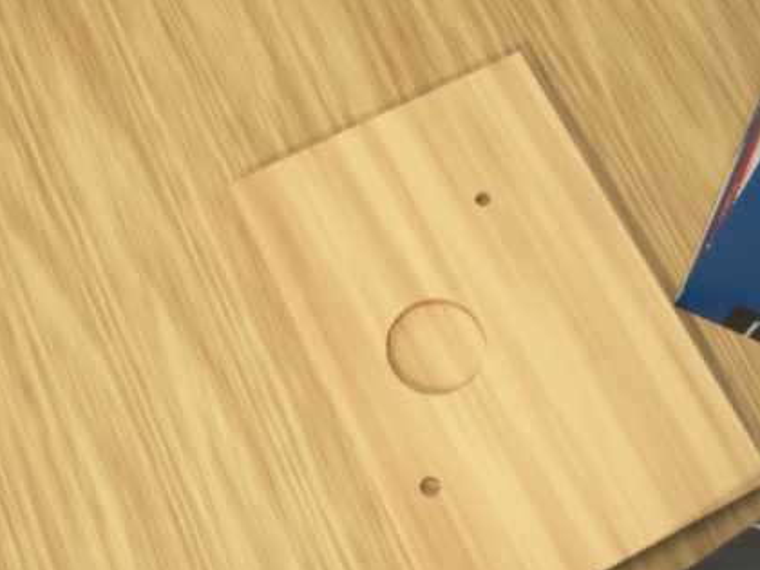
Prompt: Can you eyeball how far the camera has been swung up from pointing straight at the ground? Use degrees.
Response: 19°

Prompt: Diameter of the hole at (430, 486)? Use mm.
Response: 5 mm

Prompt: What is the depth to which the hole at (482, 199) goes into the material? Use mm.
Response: 6 mm

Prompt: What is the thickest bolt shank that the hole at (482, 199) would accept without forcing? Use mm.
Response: 4 mm

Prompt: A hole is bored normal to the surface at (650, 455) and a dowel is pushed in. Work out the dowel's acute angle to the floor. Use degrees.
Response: 90°

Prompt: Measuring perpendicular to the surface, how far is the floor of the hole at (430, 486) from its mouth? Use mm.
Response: 6 mm

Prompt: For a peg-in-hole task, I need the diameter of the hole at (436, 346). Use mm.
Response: 28 mm

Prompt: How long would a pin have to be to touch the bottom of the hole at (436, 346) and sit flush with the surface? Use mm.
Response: 5 mm

